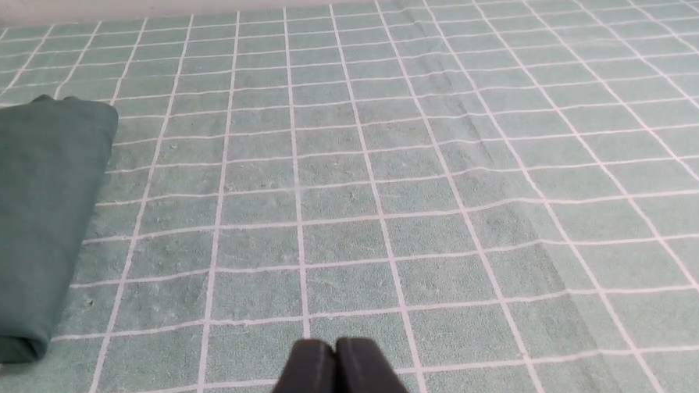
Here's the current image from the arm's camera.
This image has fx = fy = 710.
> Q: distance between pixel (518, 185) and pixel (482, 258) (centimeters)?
~8.2 cm
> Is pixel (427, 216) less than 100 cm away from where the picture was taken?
Yep
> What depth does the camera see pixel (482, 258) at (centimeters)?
~38.5 cm
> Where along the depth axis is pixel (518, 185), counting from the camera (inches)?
~17.6 in
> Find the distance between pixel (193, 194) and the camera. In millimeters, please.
~446 mm
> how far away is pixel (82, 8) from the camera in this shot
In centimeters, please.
~73.7 cm
